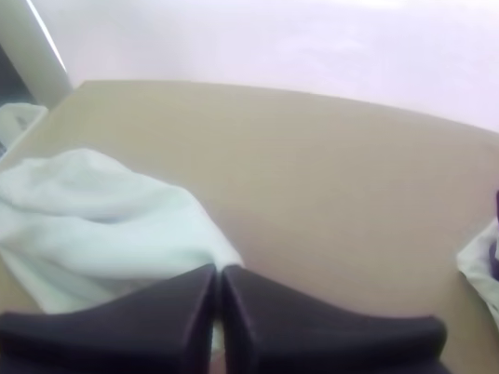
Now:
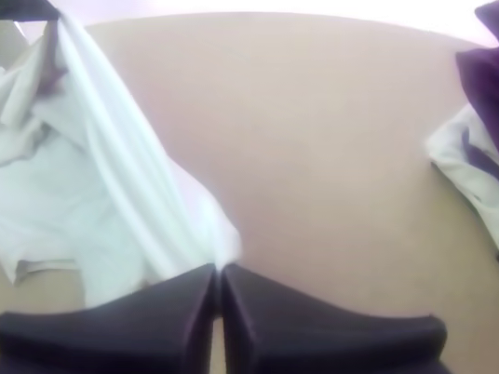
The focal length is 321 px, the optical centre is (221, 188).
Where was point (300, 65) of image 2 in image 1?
[350, 165]
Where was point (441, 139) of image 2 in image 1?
[471, 253]
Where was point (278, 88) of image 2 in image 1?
[330, 189]
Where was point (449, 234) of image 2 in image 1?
[467, 335]
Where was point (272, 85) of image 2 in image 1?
[324, 185]
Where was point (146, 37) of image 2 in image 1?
[200, 112]
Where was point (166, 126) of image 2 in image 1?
[223, 217]
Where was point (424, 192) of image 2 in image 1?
[451, 297]
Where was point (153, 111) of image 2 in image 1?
[210, 198]
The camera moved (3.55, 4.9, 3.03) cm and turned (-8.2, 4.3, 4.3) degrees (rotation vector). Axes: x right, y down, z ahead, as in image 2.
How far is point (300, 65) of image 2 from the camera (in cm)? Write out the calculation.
Same point in image 1: (350, 165)
Lens distortion: too large to triangulate
Depth by eye: about 33.8 cm
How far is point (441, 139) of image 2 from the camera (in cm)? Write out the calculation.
Same point in image 1: (471, 253)
Lens distortion: too large to triangulate
Depth by eye: about 20.7 cm
